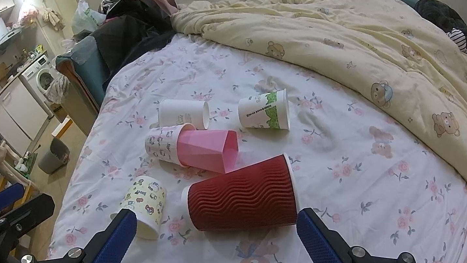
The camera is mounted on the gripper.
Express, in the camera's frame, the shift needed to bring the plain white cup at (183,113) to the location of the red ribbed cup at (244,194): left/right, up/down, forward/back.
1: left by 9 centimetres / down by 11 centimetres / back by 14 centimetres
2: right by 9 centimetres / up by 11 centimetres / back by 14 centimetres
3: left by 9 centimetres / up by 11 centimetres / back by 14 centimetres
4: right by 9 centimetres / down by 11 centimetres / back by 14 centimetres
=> 4: right by 9 centimetres / down by 11 centimetres / back by 14 centimetres
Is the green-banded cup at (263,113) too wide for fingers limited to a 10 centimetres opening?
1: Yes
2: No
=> 2: No
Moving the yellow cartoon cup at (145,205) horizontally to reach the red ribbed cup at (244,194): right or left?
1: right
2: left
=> 1: right
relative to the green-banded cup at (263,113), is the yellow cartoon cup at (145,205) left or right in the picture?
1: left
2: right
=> 1: left
